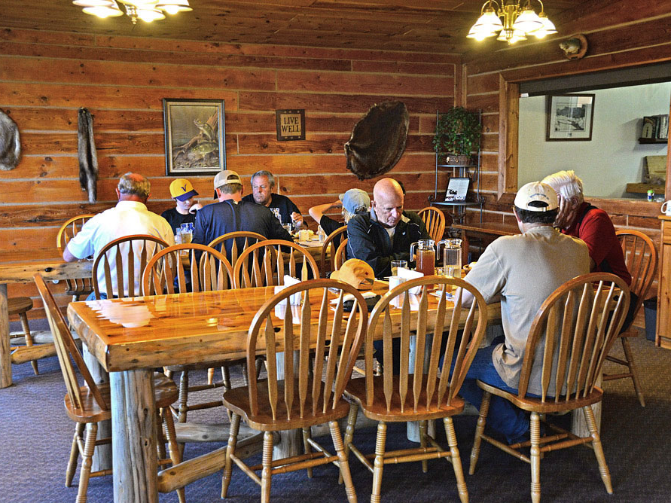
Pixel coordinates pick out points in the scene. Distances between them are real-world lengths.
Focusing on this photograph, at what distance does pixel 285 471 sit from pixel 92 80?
4.36 meters

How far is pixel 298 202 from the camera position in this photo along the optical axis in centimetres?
664

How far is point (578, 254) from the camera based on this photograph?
275cm

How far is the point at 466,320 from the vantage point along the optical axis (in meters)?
2.59

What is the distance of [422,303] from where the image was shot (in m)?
2.43

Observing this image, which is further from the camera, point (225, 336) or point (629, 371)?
point (629, 371)

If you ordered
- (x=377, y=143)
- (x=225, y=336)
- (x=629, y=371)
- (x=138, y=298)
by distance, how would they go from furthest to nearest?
1. (x=377, y=143)
2. (x=629, y=371)
3. (x=138, y=298)
4. (x=225, y=336)

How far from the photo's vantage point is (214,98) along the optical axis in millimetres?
6142

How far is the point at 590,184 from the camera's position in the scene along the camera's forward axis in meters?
7.75

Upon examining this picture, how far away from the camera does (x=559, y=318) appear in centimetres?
269

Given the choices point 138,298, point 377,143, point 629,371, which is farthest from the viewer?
point 377,143

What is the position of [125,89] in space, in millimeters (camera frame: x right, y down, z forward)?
(-1810, -1391, 5835)

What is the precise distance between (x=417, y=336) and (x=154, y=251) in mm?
2053

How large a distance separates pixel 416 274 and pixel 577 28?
3.66 m

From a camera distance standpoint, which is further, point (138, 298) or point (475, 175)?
point (475, 175)

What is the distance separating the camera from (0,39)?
5.41 metres

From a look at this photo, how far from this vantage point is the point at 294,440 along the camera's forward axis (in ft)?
9.61

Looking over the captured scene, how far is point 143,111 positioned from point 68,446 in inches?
136

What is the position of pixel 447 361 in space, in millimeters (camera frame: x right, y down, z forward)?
(417, 410, 2517)

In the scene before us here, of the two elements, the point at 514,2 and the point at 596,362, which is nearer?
the point at 596,362

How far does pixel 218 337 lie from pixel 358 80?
4.82 m

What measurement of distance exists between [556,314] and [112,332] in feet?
5.41

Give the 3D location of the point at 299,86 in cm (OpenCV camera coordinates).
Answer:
(-35, -158, 648)
